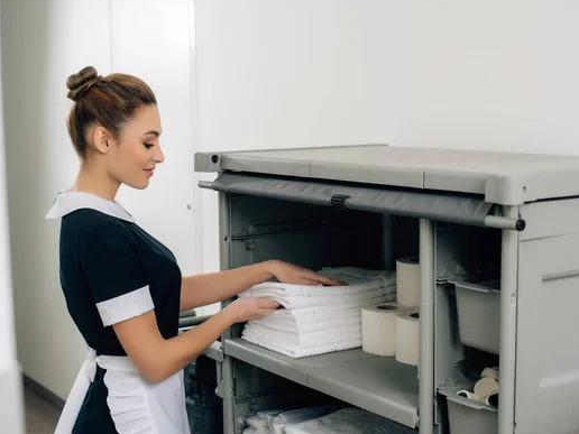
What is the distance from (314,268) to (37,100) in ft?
8.81

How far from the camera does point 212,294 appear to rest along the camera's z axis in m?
1.83

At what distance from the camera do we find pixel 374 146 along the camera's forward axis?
2.04 m

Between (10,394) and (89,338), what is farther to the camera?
(10,394)

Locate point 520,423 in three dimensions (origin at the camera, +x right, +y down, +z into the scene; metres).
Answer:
(0.34, 0.31, 1.21)

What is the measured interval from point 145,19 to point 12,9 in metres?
1.51

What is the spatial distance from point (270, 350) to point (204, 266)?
1.33 metres

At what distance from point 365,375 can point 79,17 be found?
2.65 metres

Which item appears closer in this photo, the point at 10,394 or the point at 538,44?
the point at 538,44

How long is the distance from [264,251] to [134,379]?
0.41 meters

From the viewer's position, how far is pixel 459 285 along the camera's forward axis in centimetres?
127

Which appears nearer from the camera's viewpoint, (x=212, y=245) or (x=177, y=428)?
(x=177, y=428)

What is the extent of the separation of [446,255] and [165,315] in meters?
0.68

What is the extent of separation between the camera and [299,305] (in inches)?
65.3

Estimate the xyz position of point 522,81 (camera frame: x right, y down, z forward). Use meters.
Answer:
(0.51, -0.30, 1.78)

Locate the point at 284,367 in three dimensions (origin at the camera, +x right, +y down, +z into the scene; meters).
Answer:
(-0.01, 0.30, 1.62)

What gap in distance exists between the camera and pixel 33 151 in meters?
4.28

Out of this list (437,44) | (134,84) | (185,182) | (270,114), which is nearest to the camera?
(134,84)

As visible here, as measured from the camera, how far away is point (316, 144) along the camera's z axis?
2.38 metres

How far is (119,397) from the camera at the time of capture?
5.56 ft

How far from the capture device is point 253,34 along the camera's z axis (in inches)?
103

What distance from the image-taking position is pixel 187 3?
2.94m

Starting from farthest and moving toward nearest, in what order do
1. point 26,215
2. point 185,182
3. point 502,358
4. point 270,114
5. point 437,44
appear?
point 26,215, point 185,182, point 270,114, point 437,44, point 502,358
